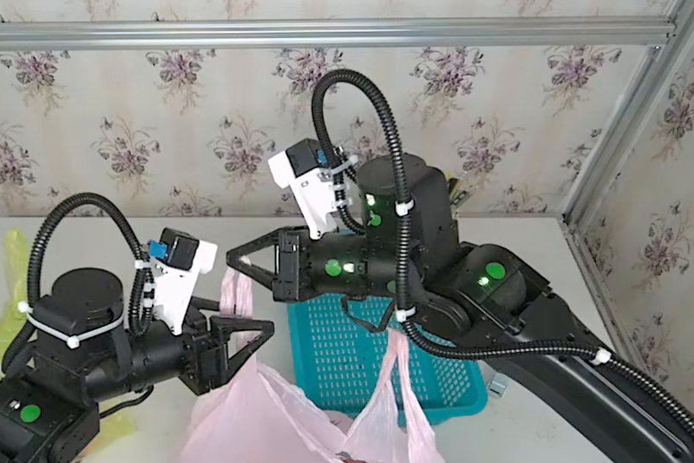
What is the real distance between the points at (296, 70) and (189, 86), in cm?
17.9
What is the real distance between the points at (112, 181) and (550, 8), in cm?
78.9
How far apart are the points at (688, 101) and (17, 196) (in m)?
1.153
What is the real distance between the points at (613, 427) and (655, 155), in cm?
78.2
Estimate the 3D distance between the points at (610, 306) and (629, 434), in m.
0.808
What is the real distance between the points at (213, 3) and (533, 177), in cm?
68.3
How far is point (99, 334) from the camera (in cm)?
50.7
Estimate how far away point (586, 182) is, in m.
1.195
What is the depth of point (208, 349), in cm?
56.8
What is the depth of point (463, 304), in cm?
47.6
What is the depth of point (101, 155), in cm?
115.1
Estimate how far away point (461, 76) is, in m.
1.053
